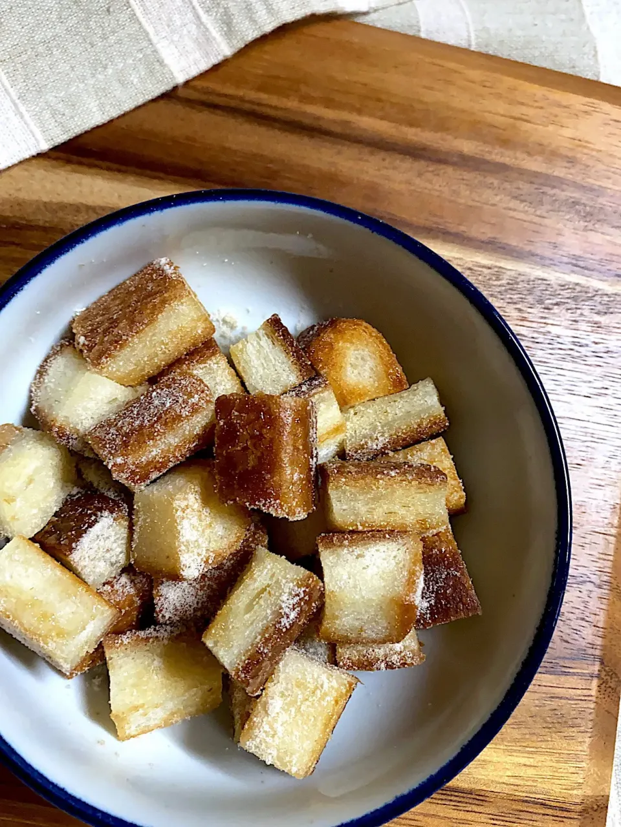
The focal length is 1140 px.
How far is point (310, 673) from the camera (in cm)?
26.8
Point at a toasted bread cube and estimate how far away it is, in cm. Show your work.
Location: (262, 617)
Endpoints: (229, 674), (292, 565)
Apparent size = √((292 - 229)² + (674 - 565)²) = 126 px
Real size ≈ 2.9 cm
Distance = focal length · real size / apparent size = 1140 · 2.9 / 126 = 26.2 cm
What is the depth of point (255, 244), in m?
0.291
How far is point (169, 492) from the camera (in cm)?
26.5
